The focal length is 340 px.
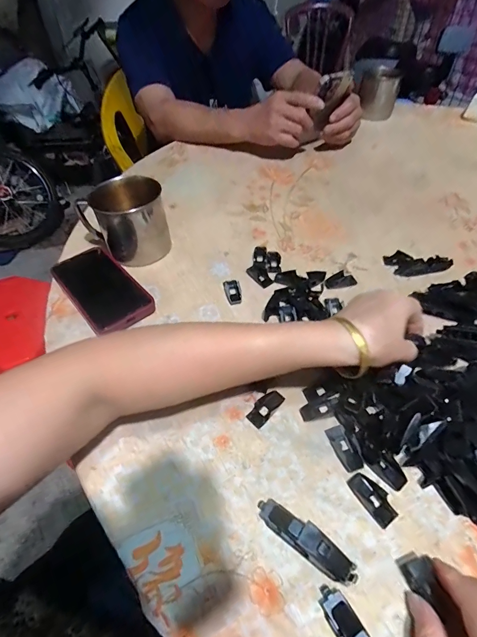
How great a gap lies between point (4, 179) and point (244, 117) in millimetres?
1566

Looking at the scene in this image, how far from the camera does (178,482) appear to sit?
299mm

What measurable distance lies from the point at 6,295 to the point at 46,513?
0.62 metres

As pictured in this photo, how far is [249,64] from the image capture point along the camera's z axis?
112.6 centimetres

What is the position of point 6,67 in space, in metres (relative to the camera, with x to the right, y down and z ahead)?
(-1.213, -1.312, 1.778)

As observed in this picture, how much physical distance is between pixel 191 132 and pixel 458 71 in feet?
6.92

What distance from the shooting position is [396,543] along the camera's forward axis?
269 millimetres

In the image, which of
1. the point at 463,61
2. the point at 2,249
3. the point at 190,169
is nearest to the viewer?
the point at 190,169

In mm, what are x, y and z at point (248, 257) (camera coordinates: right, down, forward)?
(15, -87, 490)

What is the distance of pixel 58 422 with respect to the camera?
233mm

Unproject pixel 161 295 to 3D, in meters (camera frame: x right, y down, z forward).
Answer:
(-0.102, -0.031, 0.454)

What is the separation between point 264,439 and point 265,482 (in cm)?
3.9

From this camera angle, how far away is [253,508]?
0.29 meters

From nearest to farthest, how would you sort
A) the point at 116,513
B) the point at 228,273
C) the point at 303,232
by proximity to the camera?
the point at 116,513 → the point at 228,273 → the point at 303,232

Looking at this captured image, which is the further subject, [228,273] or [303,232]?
[303,232]

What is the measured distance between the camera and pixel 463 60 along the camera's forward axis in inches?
77.84

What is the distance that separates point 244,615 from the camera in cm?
24.2

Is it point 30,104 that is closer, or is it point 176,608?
point 176,608

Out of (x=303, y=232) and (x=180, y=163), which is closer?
(x=303, y=232)

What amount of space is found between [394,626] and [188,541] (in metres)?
0.16

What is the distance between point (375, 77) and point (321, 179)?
14.24 inches

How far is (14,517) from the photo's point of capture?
0.94m

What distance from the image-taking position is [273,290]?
44.0 centimetres
